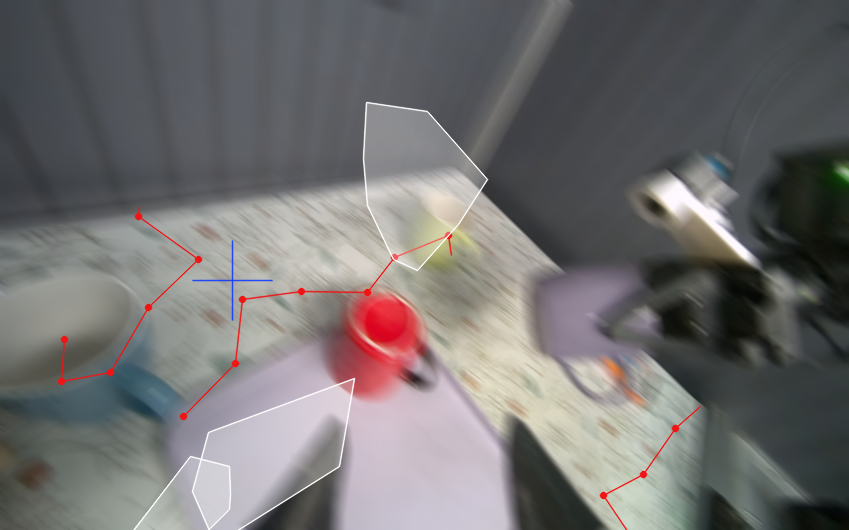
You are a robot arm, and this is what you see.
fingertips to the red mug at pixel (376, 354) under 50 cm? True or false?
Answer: true
